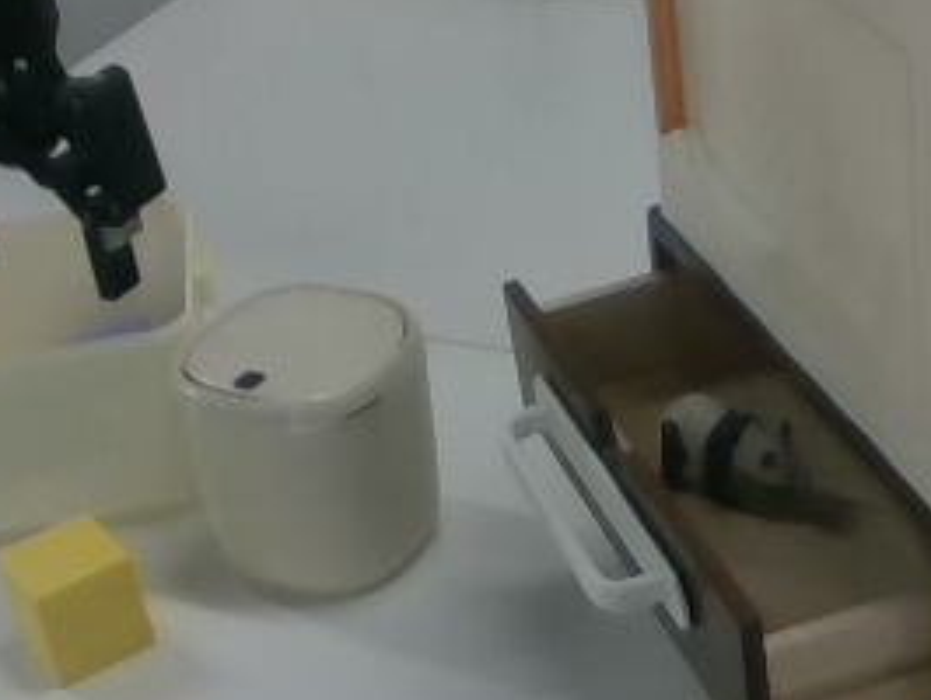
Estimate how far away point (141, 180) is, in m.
0.906
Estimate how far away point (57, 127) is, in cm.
91.6
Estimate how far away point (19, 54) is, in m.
0.881
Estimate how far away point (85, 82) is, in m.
0.877
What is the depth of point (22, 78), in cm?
88.8
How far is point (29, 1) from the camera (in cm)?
87.9
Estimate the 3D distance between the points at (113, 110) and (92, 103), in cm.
1.3
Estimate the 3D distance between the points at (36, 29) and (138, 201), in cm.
8.2
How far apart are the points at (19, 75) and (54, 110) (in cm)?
2.0
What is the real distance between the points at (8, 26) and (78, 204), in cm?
8.1
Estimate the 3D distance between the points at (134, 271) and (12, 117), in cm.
8.4
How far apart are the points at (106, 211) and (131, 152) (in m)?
0.028
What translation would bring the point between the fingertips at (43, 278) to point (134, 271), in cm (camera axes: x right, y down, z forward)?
4.6, 0.0, -3.3
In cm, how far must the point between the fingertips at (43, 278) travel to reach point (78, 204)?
6.8
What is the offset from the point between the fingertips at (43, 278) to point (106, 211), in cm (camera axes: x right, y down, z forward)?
3.8, -2.4, -5.6
